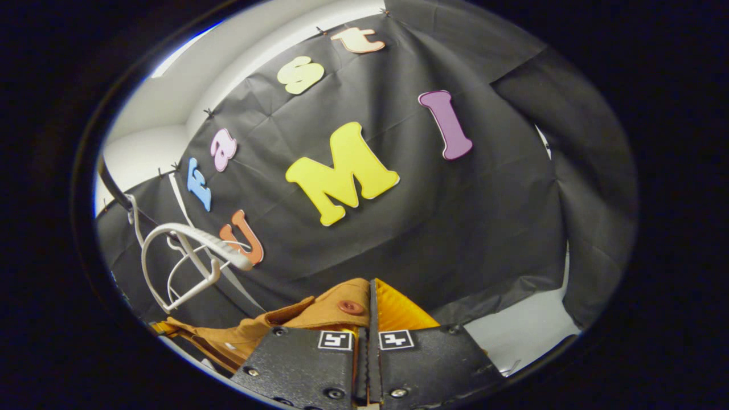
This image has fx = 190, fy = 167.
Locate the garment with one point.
column 319, row 312
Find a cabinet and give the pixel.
not in this picture
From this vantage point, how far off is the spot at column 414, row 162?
0.583 m
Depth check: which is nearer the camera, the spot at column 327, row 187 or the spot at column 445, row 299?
the spot at column 327, row 187
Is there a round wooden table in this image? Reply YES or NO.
NO
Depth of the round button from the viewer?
0.084 m
